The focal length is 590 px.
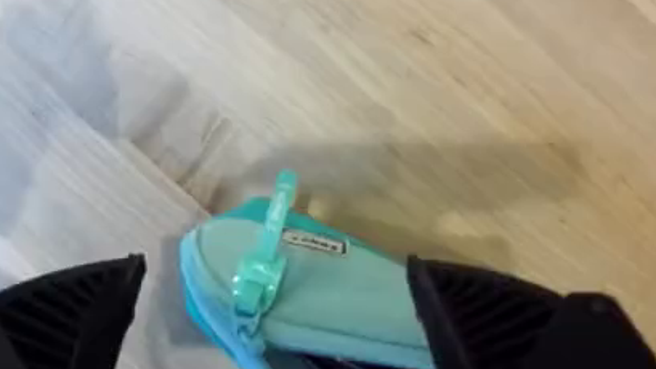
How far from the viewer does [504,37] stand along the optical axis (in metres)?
0.321

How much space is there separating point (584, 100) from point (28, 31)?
0.303 meters

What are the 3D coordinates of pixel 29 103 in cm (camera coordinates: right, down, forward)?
(-16.7, -4.6, 31.8)

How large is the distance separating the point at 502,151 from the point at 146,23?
0.204m

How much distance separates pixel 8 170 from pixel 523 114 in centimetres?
28.3

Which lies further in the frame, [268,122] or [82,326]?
[268,122]

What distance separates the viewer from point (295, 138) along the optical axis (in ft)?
1.048

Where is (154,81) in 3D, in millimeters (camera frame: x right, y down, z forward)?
(-96, -57, 320)

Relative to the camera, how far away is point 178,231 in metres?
0.318

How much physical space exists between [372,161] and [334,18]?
79mm

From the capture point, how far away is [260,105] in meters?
0.320

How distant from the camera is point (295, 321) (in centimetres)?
22.7

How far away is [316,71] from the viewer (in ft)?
1.051

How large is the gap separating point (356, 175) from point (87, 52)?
0.538 feet

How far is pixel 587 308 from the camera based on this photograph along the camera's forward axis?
0.477ft

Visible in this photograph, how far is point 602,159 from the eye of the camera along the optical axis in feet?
1.052

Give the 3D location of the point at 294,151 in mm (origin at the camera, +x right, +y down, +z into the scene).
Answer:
(-19, -18, 319)

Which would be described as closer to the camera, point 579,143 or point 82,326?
point 82,326

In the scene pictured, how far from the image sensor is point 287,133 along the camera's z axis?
320 millimetres

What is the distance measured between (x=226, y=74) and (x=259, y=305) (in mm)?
146
